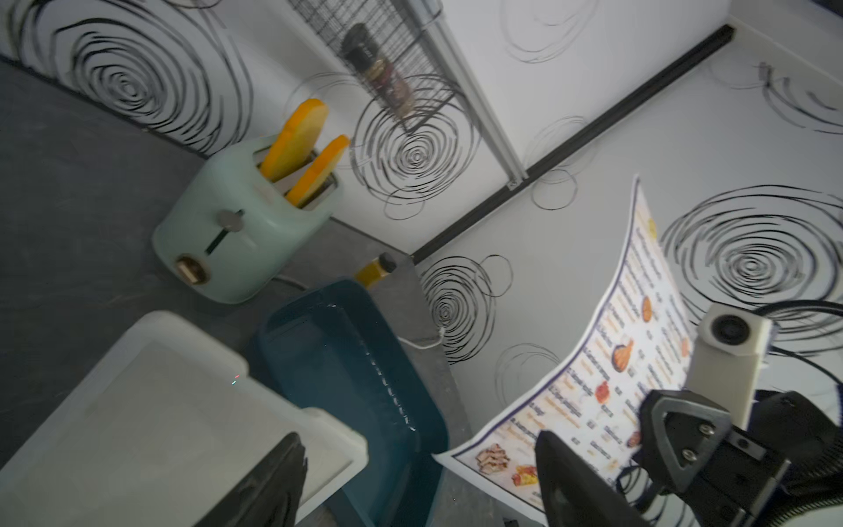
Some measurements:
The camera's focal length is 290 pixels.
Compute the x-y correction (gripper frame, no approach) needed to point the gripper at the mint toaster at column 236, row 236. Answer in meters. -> left: 0.197 m; down: 0.029 m
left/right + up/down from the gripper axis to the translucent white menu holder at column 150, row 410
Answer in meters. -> left: 0.152 m; down: 0.055 m
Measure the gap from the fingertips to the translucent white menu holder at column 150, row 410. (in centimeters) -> about 17.0 cm
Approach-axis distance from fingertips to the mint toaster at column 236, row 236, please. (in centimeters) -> about 23.6 cm
